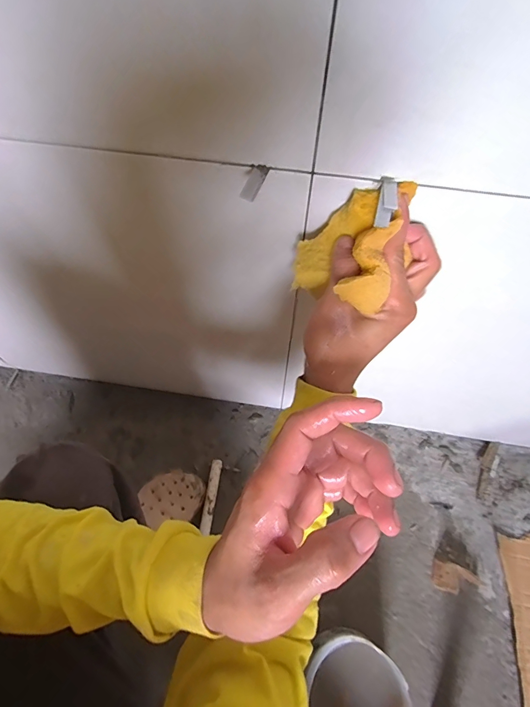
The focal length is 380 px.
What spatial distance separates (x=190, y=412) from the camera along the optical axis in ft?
2.813

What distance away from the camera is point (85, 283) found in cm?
56.5

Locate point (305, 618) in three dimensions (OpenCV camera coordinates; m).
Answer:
(0.033, 0.217, 0.315)

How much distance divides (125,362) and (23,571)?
581 millimetres

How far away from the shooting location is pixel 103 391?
2.809 feet

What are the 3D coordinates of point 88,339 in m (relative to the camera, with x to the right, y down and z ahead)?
(-0.344, -0.027, 0.748)

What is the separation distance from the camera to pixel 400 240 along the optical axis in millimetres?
275

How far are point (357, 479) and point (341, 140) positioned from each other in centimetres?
21.9

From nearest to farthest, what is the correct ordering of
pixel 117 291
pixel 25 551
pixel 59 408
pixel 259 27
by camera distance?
pixel 259 27 < pixel 25 551 < pixel 117 291 < pixel 59 408

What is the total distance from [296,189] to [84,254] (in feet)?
1.033

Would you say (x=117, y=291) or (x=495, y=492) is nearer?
(x=117, y=291)

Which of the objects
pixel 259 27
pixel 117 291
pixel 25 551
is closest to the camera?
pixel 259 27

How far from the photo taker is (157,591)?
0.217 meters

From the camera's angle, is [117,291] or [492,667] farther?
[492,667]

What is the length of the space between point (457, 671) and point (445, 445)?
379 mm

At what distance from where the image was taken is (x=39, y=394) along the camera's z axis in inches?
33.80

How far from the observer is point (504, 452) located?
0.785m

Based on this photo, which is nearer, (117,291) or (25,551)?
(25,551)

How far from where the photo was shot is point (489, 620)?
667 mm

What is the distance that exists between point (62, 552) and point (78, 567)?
18mm

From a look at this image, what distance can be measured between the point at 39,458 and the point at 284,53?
0.369m

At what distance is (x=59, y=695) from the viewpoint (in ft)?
1.178

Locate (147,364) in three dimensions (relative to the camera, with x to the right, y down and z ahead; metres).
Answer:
(-0.243, 0.023, 0.795)
